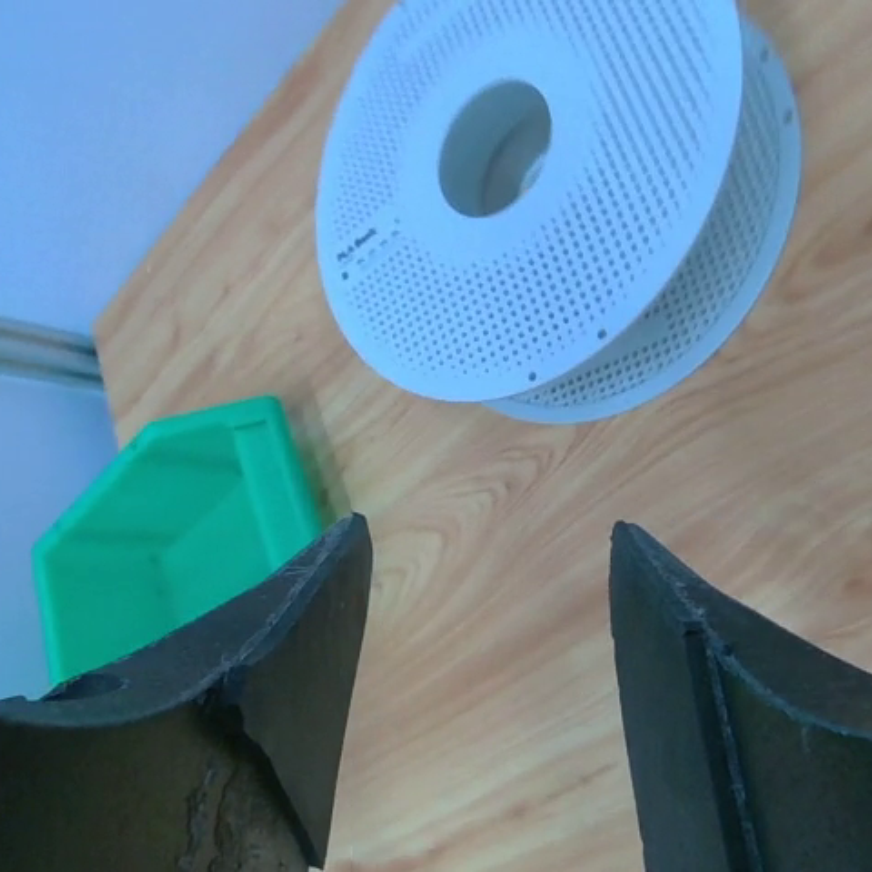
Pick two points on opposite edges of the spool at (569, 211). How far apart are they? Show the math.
True span ≈ 20.3 cm
Endpoints: (317, 211), (792, 211)
Span in the image = 792 - 317 = 475 px
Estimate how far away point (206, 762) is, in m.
0.064
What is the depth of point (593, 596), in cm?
32.7
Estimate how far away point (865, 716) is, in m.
0.065
